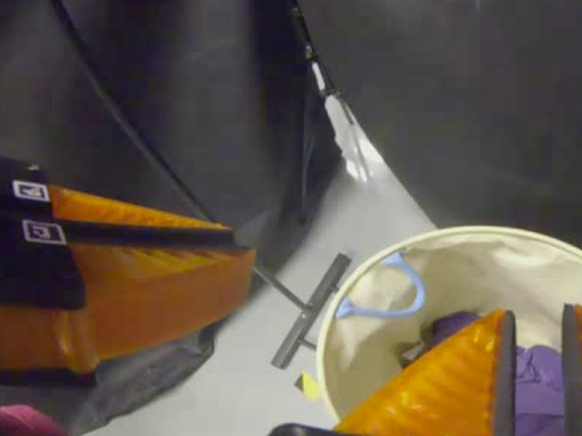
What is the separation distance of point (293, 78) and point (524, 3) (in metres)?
0.460

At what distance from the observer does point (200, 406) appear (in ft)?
3.522

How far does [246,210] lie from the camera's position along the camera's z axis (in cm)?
86.7

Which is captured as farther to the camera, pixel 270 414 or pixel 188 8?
pixel 270 414

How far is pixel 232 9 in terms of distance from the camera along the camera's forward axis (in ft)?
2.070

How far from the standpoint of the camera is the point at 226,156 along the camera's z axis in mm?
766

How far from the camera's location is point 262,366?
106.5 centimetres

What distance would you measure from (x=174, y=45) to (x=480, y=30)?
40.8 centimetres

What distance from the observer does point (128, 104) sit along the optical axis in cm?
63.7

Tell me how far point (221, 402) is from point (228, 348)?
0.153 metres

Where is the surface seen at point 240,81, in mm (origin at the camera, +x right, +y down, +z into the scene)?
(-87, -220, 698)

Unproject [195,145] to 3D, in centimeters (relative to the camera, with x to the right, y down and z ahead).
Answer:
(-15.2, -11.4, 72.5)

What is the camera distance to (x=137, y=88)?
2.058 feet

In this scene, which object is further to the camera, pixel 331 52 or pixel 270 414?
pixel 270 414

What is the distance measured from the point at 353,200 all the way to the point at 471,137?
48.4 cm

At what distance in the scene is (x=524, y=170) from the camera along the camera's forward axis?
1.901ft

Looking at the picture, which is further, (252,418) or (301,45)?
(252,418)
